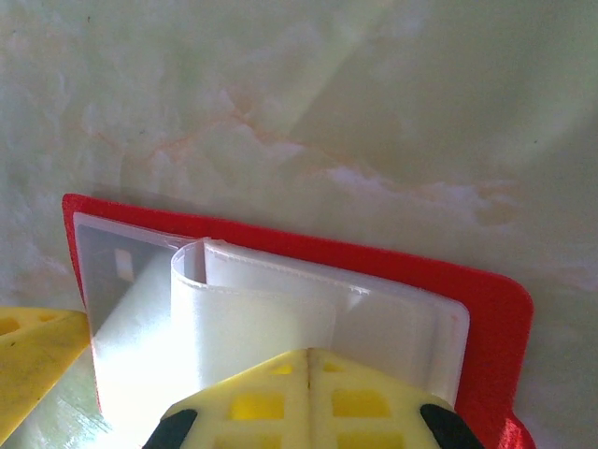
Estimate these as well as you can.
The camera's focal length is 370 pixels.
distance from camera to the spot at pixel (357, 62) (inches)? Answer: 3.2 in
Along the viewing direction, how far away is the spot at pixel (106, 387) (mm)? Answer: 156 mm
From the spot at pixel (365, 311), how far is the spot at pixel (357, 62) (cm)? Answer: 5.8 cm
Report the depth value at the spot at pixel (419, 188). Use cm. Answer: 8.0 cm
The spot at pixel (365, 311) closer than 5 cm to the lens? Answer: no
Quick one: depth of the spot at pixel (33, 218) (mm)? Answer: 170 mm
